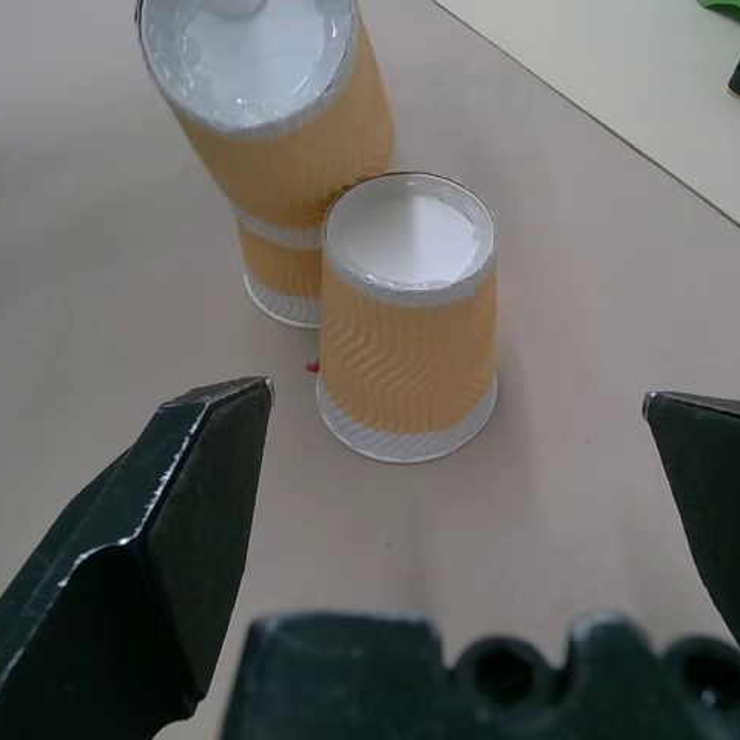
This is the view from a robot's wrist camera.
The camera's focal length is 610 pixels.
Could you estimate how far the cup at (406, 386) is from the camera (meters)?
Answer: 0.201 m
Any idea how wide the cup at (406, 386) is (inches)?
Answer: 2.2 in
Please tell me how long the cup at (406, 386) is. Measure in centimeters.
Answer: 10.4 cm
